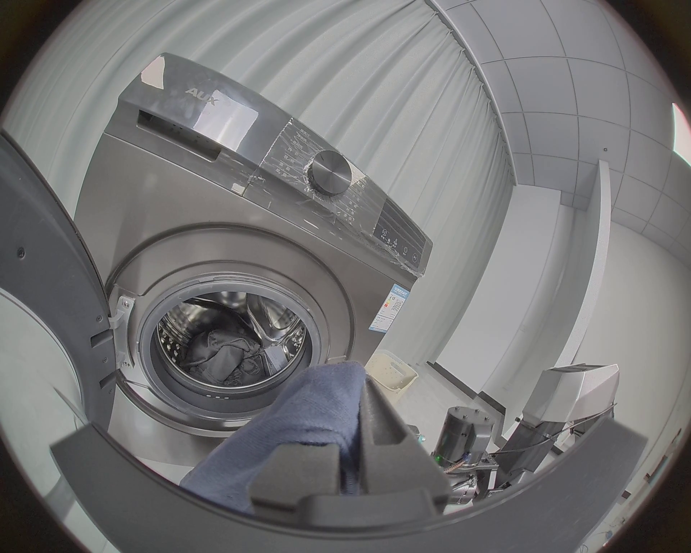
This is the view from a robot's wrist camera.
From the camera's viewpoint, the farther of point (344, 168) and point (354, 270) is point (354, 270).
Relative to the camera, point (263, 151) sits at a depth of eighteen centimetres.
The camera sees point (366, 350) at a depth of forty-one centimetres.
